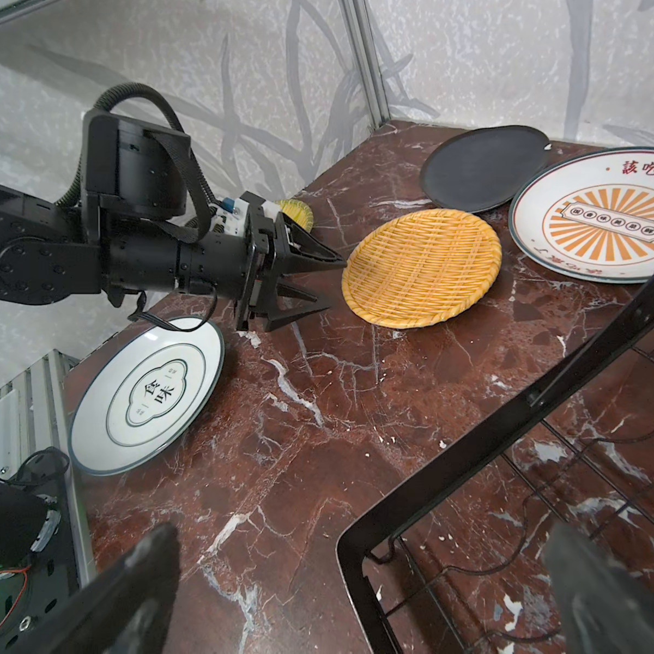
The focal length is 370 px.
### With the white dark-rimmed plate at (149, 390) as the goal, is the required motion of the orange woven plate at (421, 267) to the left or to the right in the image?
Left.

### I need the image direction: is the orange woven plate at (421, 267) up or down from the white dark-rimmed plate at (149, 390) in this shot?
Up.

